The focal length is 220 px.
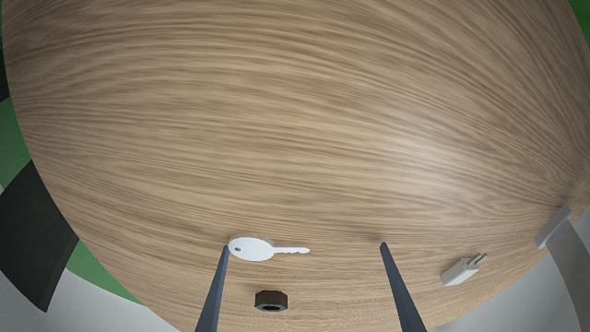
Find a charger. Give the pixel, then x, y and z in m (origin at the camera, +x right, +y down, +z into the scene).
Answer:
[461,270], at (0.163, 0.103, 0.153)

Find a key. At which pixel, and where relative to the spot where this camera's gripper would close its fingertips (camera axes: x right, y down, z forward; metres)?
[259, 247], offset (-0.027, -0.002, -0.003)

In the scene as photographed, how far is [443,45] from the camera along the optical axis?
2.21 inches

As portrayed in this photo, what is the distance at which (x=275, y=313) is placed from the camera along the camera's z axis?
21.9 centimetres

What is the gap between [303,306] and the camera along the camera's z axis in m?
0.202

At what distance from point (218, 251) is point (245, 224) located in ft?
0.126

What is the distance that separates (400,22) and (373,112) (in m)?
0.034

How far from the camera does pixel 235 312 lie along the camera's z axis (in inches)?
8.76

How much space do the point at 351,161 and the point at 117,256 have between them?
224mm

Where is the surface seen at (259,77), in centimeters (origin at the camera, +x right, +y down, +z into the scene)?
(-1.1, -2.8, 6.5)

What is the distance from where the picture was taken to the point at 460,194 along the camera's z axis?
4.00 inches

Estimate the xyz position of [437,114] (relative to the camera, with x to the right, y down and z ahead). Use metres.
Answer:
(0.057, -0.020, 0.073)

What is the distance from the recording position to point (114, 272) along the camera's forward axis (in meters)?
0.181

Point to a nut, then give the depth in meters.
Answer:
(271, 300), 0.160 meters

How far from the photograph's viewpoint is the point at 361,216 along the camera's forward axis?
0.352ft

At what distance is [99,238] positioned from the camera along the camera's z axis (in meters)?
0.132
